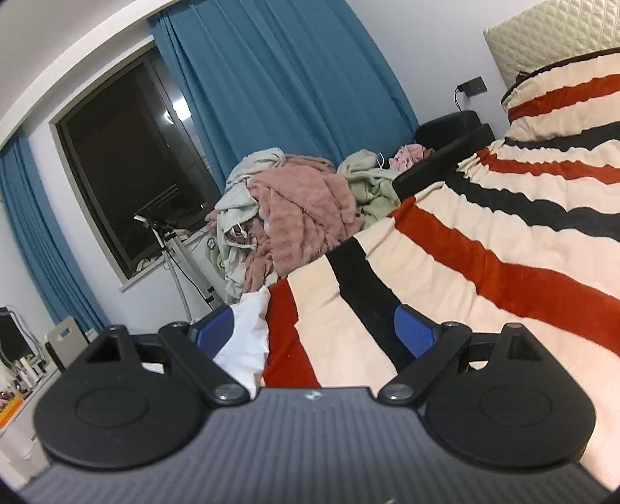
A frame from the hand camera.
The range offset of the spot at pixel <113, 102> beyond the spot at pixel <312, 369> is 1.15 m.
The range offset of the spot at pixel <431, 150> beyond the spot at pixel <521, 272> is 1.23 m.
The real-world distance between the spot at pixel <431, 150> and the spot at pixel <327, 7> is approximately 1.33 m.
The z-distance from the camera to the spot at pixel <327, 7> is 1.63 m.
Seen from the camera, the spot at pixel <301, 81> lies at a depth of 1.71 m.
